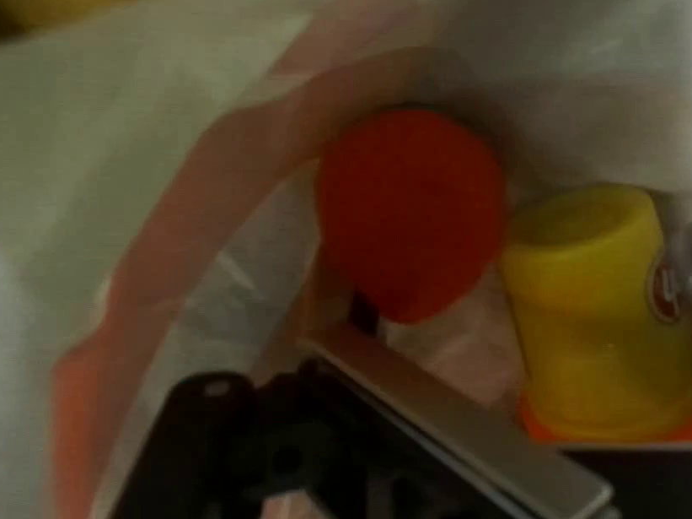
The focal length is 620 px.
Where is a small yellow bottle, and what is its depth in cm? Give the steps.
Position in the image: (612, 355)
Edges: (517, 331), (675, 303)
Size in pixels = sqrt((675 - 517)**2 + (331 - 303)**2) = 160 px
Physical size ~ 3.7 cm
Distance = focal length * physical size / size in pixels = 620 * 3.7 / 160 = 14.3 cm
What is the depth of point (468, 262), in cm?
13.5
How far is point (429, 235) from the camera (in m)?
0.13
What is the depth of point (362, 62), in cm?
13.7
